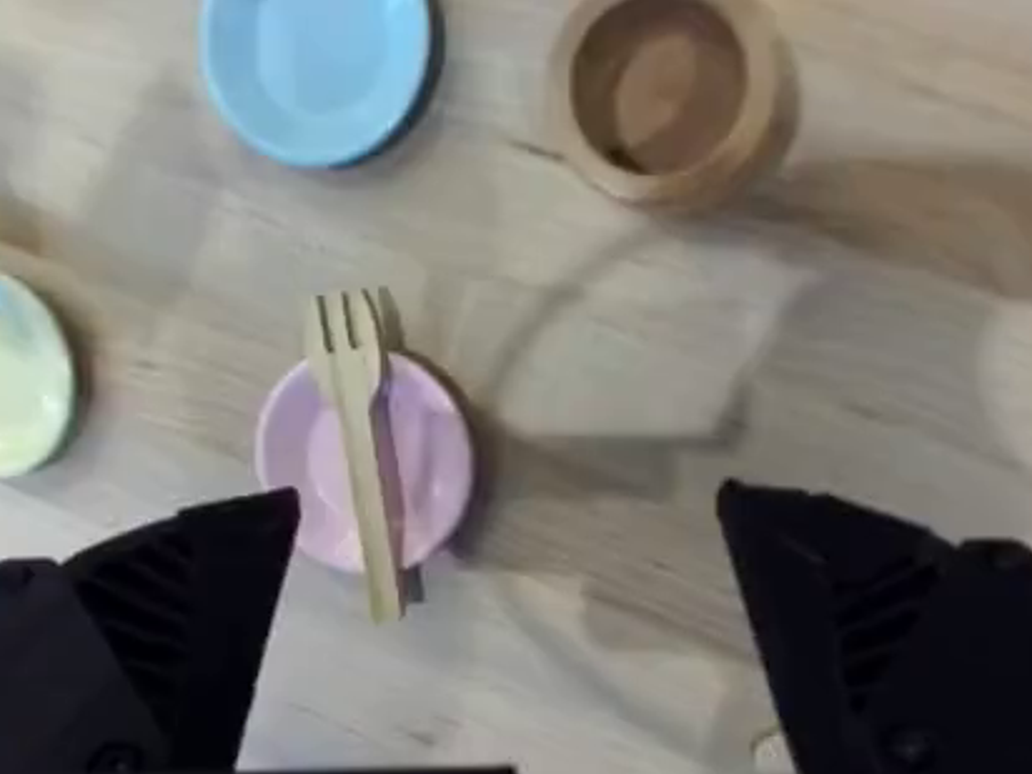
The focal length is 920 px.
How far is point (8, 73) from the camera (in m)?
0.332
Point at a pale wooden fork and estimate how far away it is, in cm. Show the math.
Location: (346, 356)
Endpoints: (334, 295), (398, 615)
Apparent size = sqrt((398 - 334)**2 + (615 - 295)**2) = 326 px
Actual size ~ 11.0 cm
Depth = focal length * actual size / apparent size = 920 * 11.0 / 326 = 31.0 cm
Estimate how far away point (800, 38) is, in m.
0.268
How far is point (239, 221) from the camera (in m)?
0.321
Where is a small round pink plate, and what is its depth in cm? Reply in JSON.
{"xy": [296, 437], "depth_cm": 32.4}
